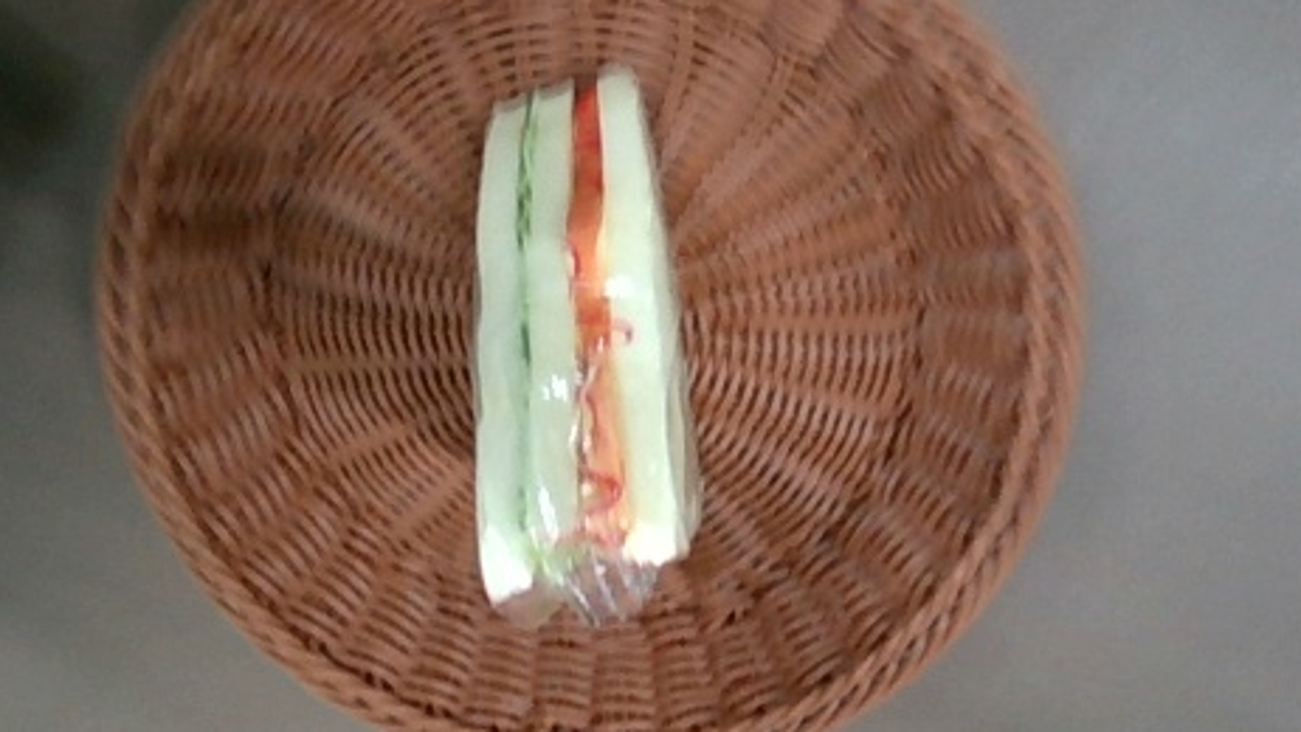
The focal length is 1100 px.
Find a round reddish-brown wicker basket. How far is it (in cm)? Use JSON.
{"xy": [902, 223], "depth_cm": 34.6}
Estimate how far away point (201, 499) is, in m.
0.340
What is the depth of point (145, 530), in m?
0.404
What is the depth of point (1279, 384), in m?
0.365
